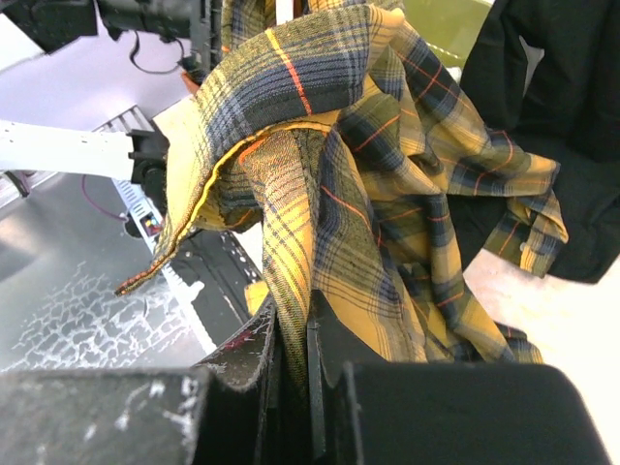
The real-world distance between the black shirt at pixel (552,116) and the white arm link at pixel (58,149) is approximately 68.8 cm.
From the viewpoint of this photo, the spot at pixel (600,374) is 47.8 cm away.
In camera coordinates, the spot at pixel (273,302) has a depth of 11.1 cm.
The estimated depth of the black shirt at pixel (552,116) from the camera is 51.1 cm.
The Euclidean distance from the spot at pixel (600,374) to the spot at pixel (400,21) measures 53.6 cm.
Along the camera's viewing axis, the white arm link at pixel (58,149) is 53.2 cm out.
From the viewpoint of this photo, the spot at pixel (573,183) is 55.4 cm away.
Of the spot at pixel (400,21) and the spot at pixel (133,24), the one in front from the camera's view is the spot at pixel (400,21).
